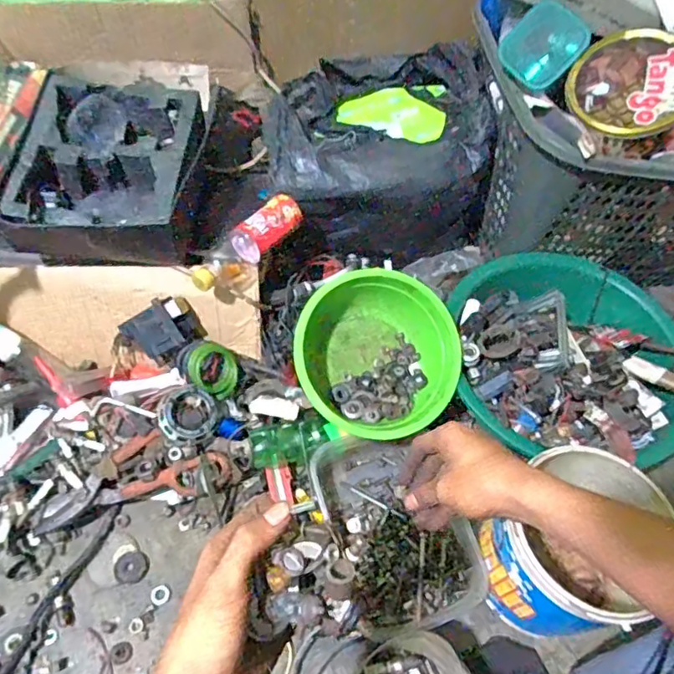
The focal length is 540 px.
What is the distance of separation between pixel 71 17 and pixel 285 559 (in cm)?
92.6

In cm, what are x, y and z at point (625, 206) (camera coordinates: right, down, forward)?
(41.4, -18.7, 78.2)

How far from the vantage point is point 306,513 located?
2.421 ft

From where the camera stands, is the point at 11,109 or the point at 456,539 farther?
the point at 11,109

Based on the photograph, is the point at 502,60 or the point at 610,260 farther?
the point at 610,260

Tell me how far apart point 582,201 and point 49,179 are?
734 millimetres

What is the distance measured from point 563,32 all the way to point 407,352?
0.464 m

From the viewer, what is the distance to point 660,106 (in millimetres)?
653

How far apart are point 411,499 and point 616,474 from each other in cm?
26.8

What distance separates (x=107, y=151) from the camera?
74.3 cm

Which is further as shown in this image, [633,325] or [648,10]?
[633,325]

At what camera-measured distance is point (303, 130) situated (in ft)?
2.714

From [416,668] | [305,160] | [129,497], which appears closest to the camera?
[416,668]

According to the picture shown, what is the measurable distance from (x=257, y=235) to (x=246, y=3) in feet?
1.338

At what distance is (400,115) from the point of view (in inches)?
35.38

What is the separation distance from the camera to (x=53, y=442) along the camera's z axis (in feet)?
2.351

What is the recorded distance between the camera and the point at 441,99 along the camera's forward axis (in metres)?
0.909

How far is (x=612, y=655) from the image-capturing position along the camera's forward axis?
1.846ft

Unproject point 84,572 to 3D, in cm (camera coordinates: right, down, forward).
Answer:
(-32.1, 30.0, 69.3)

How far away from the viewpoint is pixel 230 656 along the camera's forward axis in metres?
0.297

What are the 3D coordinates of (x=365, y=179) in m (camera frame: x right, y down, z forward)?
(0.042, -0.236, 0.817)

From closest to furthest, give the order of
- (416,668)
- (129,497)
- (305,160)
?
(416,668) → (129,497) → (305,160)

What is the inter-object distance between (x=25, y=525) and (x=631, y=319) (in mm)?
907
